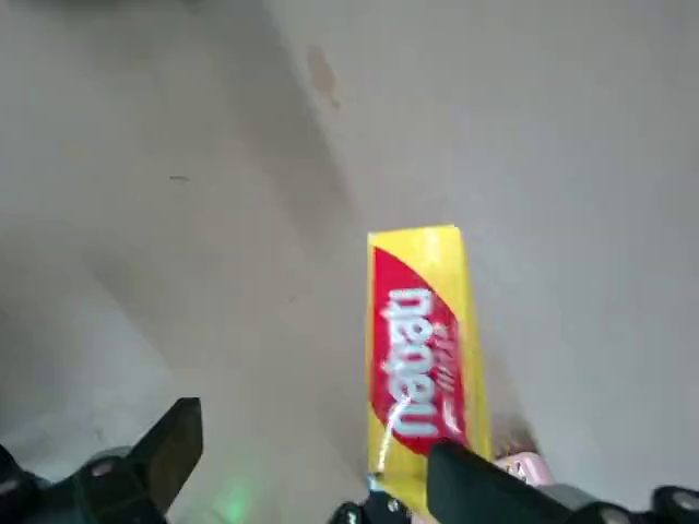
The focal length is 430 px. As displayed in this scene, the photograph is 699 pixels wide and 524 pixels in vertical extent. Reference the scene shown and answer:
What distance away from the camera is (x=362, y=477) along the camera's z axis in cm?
71.0

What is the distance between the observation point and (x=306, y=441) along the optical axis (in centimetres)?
67.5

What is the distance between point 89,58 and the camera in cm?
44.7

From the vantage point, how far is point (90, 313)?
1.888ft

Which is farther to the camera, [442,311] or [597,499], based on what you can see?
[442,311]

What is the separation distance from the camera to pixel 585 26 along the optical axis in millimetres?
435

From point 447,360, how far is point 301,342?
462mm

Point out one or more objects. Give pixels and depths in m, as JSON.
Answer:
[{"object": "pack", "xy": [421, 349], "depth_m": 0.155}]

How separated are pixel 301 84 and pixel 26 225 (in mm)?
385

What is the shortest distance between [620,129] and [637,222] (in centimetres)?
12.2

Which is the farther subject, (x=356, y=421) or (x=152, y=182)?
(x=356, y=421)

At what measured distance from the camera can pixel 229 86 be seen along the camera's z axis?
45.8cm

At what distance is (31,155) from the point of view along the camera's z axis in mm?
488

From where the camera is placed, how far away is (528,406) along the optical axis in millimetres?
648

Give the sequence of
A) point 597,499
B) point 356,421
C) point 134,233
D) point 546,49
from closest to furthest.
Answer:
point 597,499 < point 546,49 < point 134,233 < point 356,421

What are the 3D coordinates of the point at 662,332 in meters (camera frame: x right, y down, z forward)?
(0.441, 0.091, 0.595)

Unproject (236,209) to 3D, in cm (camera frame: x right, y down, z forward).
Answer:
(-14.0, -7.2, 51.5)

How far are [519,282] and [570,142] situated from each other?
0.598 feet
